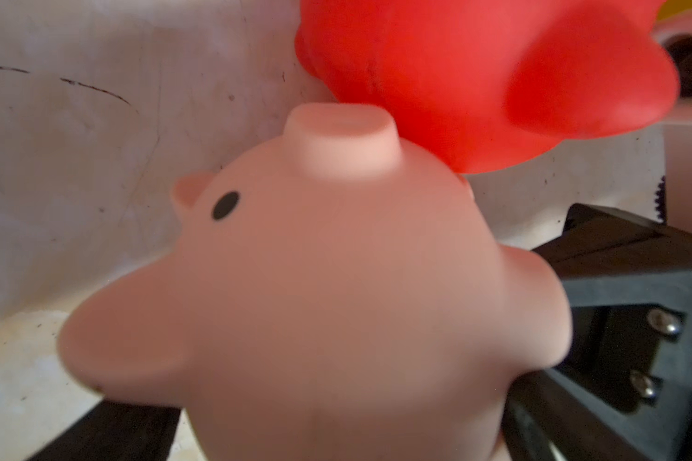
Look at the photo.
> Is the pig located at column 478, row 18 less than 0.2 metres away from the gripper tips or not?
Yes.
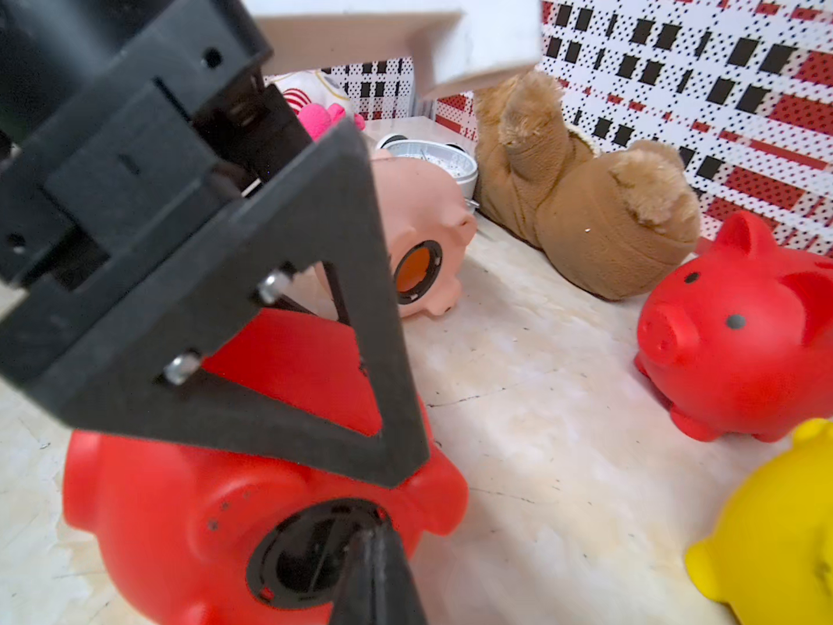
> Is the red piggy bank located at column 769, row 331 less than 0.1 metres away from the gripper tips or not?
No.
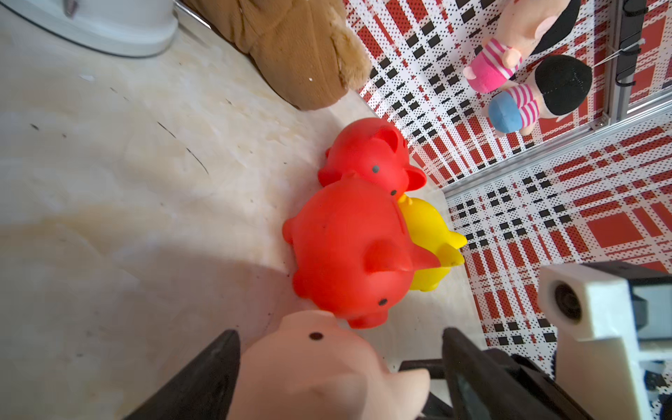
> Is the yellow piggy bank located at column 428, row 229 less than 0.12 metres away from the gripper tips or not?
No.
